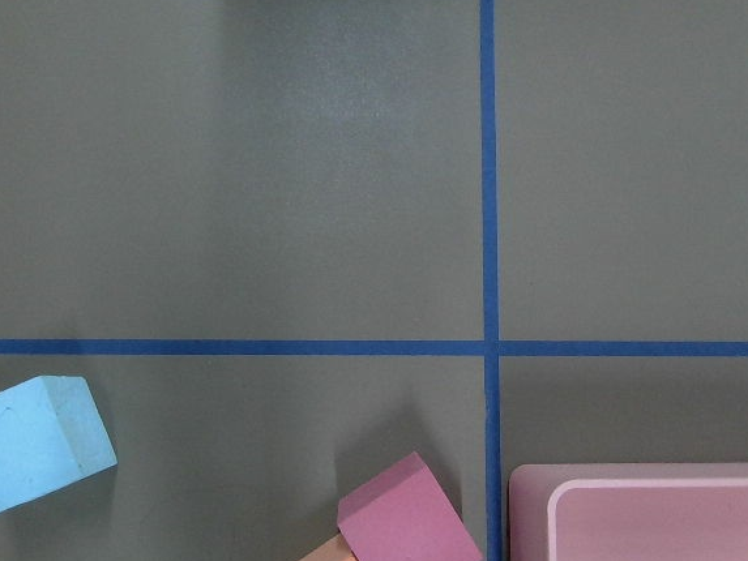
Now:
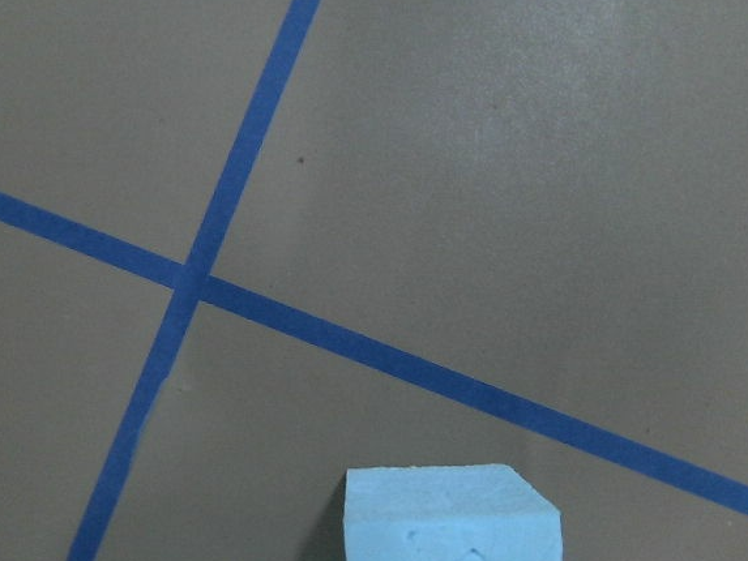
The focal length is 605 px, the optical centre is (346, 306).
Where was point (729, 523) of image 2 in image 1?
[208, 364]
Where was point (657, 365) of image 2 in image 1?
[144, 298]
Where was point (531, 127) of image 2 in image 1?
[40, 201]
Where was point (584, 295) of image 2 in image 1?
[94, 276]
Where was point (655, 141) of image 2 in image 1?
[106, 186]
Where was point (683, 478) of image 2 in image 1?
[176, 350]
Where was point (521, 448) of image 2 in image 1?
[88, 366]
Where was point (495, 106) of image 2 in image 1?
[18, 197]
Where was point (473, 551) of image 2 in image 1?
[7, 408]
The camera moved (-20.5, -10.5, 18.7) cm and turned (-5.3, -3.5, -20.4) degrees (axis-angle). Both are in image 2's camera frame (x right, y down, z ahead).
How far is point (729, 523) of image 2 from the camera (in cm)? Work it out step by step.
Match in image 1: (208, 364)
Lens distortion: small
With the camera's turn undone = (208, 364) rotated by (5.3, 3.5, 20.4) degrees = (244, 264)
Disparity in x = 244 − 729 = -485 px
Pixels from centre = 244 − 346 = -102 px
Depth = (focal length × move right − pixels from centre × move ahead) ÷ disparity = (605 × (-20.5) − (-102) × 18.7) ÷ (-485) = (-12402.5 − (-1907.4)) ÷ (-485) = -10495.1 ÷ (-485) = 21.6 cm
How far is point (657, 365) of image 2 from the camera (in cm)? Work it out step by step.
Match in image 1: (144, 298)
Lens distortion: small
With the camera's turn undone = (144, 298) rotated by (5.3, 3.5, 20.4) degrees = (207, 180)
Disparity in x = 207 − 657 = -450 px
Pixels from centre = 207 − 346 = -139 px
Depth = (focal length × move right − pixels from centre × move ahead) ÷ disparity = (605 × (-20.5) − (-139) × 18.7) ÷ (-450) = (-12402.5 − (-2599.3)) ÷ (-450) = -9803.2 ÷ (-450) = 21.8 cm
